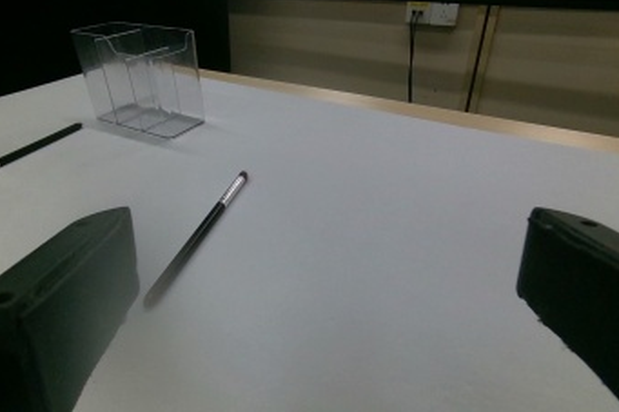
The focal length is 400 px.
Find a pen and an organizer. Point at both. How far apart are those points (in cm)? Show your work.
Pen: pixel (175, 265), depth: about 24.8 cm
Organizer: pixel (138, 60), depth: about 37.9 cm
Difference in the image plane: about 18.9 cm
Depth difference = 37.9 - 24.8 = 13.1 cm
Distance = sqrt(difference in the image plane^2 + depth difference^2) = sqrt(18.9^2 + 13.1^2) = 23.0 cm
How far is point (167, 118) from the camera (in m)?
0.410
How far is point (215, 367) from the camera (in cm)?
19.2
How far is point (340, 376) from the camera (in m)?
0.186
